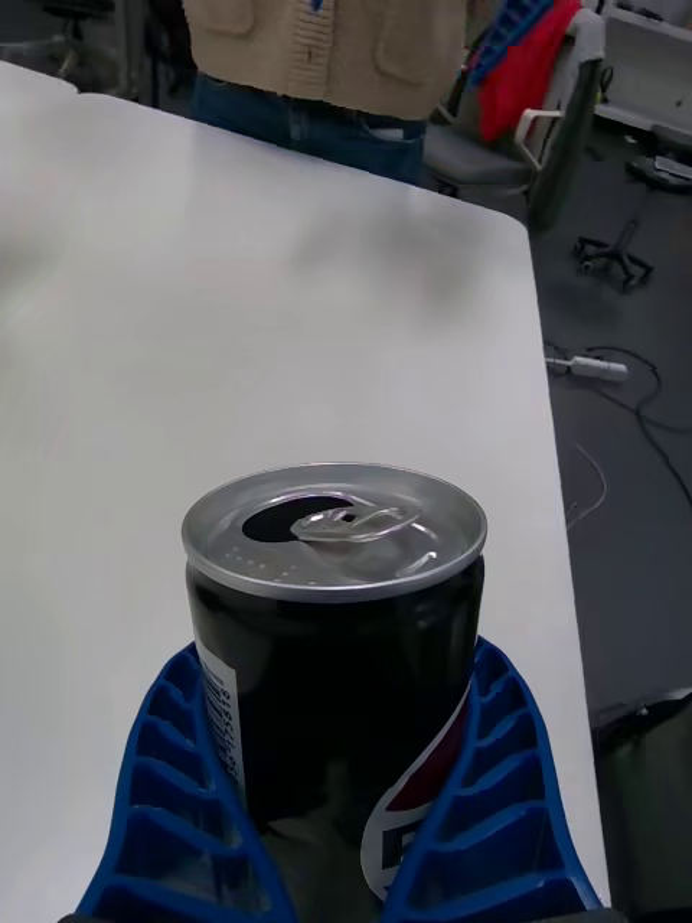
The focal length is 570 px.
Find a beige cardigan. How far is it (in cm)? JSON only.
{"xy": [339, 51], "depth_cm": 63.3}
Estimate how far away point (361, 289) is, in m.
0.516
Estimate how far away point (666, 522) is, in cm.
156.9
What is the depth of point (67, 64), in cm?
295.9
